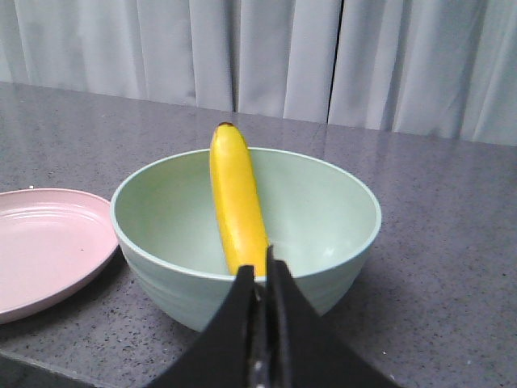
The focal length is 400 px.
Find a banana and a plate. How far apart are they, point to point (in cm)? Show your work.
Banana: pixel (234, 185), depth ≈ 33.9 cm
Plate: pixel (58, 238), depth ≈ 40.3 cm
Difference in the image plane ≈ 18.8 cm
Depth difference = 40.3 - 33.9 = 6.4 cm
Straight-line distance = sqrt(difference in the image plane^2 + depth difference^2) = sqrt(18.8^2 + 6.4^2) = 19.9 cm
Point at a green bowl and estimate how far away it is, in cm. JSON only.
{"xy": [321, 214], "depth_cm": 36.6}
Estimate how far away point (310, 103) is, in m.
0.788
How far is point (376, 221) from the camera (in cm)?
27.5
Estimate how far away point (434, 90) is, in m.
0.716
